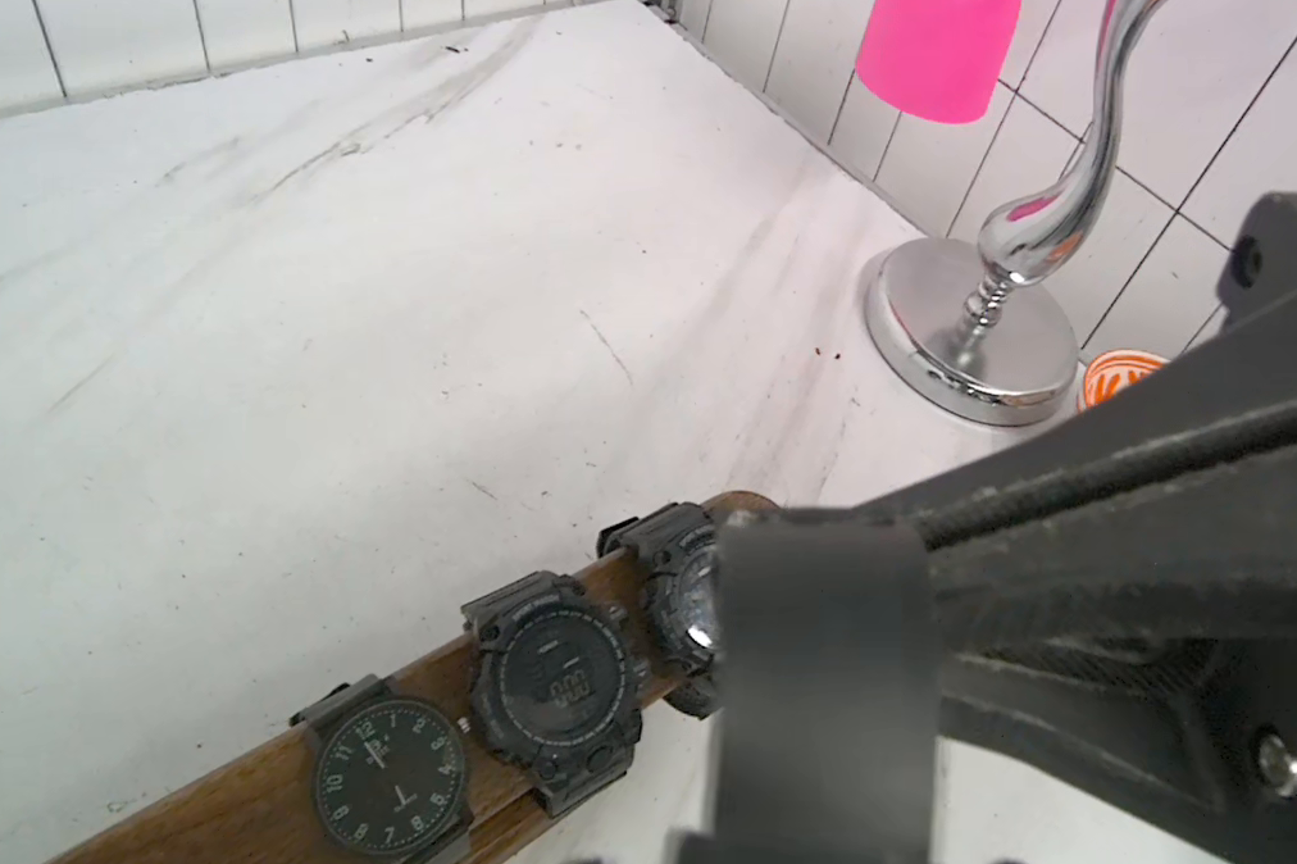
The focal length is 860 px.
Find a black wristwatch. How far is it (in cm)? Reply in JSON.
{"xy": [561, 678], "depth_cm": 25.9}
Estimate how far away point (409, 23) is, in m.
0.647
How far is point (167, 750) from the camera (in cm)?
29.6
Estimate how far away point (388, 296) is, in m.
0.445
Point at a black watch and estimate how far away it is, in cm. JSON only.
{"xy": [673, 540], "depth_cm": 29.2}
